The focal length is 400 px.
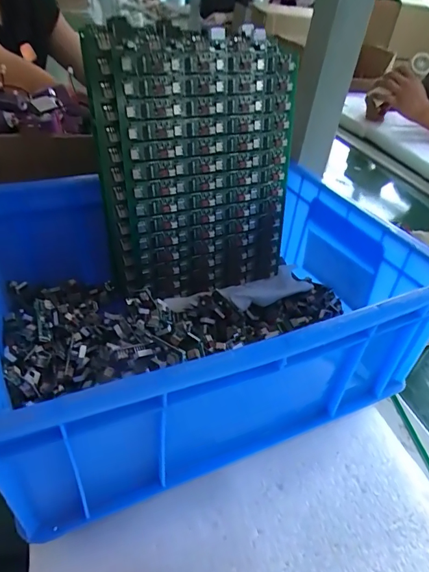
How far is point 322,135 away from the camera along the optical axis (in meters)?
0.440

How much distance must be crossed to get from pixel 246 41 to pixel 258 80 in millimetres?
31

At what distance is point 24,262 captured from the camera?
1.385ft

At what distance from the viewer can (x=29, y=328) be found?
0.326 meters

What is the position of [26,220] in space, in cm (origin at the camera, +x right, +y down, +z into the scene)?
(-17.9, -6.2, 38.1)

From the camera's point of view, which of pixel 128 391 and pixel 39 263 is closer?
pixel 128 391

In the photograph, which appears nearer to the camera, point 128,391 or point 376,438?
point 128,391

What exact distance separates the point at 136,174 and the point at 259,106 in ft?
0.407

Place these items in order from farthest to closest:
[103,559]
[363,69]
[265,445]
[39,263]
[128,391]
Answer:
[363,69] > [39,263] > [265,445] > [103,559] > [128,391]

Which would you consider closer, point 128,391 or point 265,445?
point 128,391

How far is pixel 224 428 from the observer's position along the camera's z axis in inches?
11.65

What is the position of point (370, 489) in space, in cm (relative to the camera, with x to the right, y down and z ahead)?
(11.3, 14.7, 28.8)

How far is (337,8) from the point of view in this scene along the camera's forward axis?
0.351m

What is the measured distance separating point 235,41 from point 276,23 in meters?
1.187

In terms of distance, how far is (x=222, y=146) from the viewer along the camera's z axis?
0.352m

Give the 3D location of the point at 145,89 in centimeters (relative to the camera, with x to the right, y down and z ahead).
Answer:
(-5.1, -14.5, 29.6)

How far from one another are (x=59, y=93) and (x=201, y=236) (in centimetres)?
36.1

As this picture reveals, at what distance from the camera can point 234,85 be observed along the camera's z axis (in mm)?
327

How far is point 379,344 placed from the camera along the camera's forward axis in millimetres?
315

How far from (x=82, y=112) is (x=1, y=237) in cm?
18.5

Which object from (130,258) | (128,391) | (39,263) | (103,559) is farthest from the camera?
(39,263)

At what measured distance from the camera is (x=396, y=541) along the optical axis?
0.262 meters

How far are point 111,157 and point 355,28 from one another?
0.256 metres
